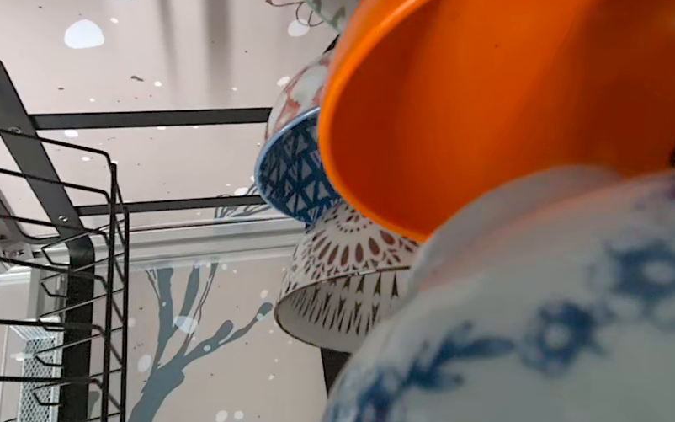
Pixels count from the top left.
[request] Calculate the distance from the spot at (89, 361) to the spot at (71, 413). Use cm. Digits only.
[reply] 3.2
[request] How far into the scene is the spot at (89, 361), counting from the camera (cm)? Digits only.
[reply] 38.3
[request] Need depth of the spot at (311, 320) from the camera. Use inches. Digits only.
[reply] 10.3
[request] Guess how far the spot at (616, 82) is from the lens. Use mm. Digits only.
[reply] 140
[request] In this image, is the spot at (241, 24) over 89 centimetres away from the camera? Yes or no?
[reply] no
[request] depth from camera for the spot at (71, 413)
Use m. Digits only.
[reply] 0.365
